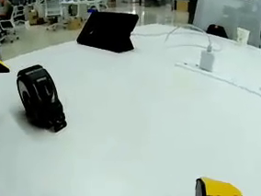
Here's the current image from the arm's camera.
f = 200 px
<question>Check which of the case seen at (41, 97) and the spot at (65, 29) is farther from the camera.</question>
<answer>The spot at (65, 29)</answer>
<question>What's the distance from my viewpoint to the spot at (21, 42)?</question>
<answer>3.236 metres</answer>
<question>I want to know how far the spot at (21, 42) is from the case seen at (41, 97).</question>
<answer>3.719 metres</answer>
<question>Which is closer to where the photo was taken from, the spot at (122, 141) or the spot at (166, 113)?</question>
<answer>The spot at (122, 141)</answer>
<question>How far away does the spot at (98, 169) sit from the point where this was shot?</question>
<answer>0.227 metres</answer>
<question>Where along the depth axis is the spot at (49, 9), counting from the camera?</question>
<answer>4.163 metres</answer>
<question>What's the depth of the spot at (108, 94) in this frame?</question>
<answer>0.383 metres</answer>
<question>distance the spot at (166, 113) and the spot at (65, 29)</question>
<answer>4.241 metres</answer>
